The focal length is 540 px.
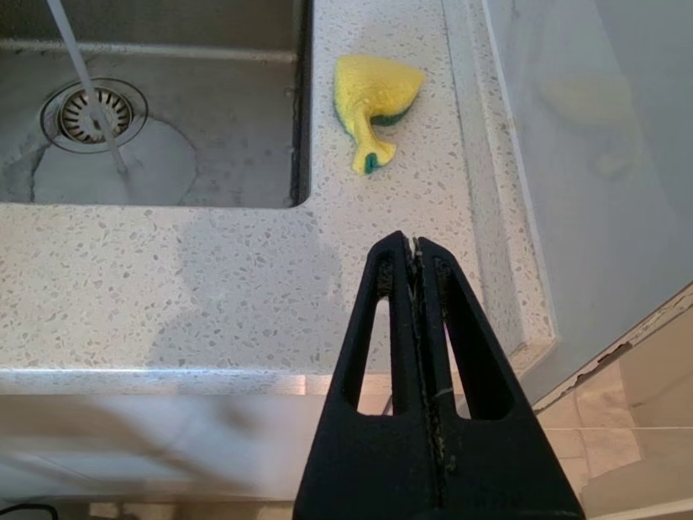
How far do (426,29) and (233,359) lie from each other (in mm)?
290

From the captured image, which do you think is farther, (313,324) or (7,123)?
(7,123)

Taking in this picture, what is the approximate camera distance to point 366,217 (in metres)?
0.322

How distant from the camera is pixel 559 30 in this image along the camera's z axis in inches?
10.11

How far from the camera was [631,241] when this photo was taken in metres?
0.199

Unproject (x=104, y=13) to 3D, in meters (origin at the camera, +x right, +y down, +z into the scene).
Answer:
(-0.279, -0.284, 0.636)

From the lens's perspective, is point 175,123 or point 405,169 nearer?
point 405,169

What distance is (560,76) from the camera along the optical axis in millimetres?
256

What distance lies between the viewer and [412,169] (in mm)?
343

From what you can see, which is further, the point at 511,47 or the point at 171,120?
the point at 171,120

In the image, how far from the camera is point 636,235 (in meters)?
0.196

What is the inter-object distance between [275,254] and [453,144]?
0.467 ft

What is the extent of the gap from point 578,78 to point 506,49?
9.4cm

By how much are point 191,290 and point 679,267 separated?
0.225m

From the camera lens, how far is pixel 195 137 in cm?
61.8

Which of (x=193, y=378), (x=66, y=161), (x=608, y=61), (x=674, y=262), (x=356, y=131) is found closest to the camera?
(x=674, y=262)

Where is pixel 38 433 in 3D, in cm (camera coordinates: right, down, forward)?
(-21.1, 11.9, 36.8)

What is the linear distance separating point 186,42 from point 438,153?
1.486 feet

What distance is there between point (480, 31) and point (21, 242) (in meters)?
0.303

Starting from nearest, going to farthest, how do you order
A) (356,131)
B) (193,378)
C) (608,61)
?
(608,61) < (193,378) < (356,131)

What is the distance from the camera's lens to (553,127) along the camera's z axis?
263 millimetres

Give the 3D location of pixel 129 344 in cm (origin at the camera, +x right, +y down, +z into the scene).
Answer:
(-10.8, 4.3, 27.2)

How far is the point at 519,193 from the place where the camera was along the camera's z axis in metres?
0.290
